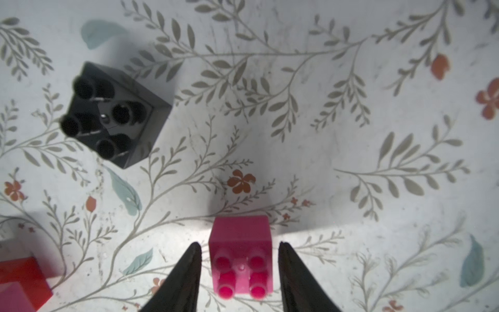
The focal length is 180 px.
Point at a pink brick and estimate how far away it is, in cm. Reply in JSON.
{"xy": [240, 234], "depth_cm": 8.9}
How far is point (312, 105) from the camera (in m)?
0.09
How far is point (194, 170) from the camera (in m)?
0.10
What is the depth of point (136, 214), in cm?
10.8
